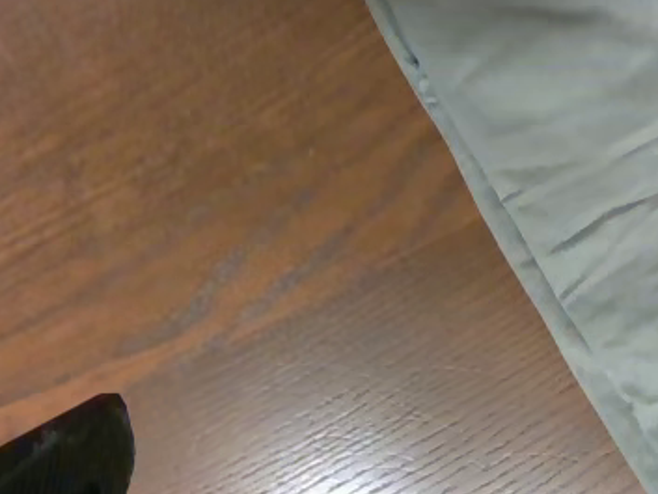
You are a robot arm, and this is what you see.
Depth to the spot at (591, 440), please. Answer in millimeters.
264 mm
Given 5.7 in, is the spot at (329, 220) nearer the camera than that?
No
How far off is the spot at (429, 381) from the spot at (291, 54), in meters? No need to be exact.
0.16 m
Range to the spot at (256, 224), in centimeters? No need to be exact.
28 cm
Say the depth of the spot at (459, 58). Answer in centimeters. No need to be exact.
25 cm
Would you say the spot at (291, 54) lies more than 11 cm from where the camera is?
Yes
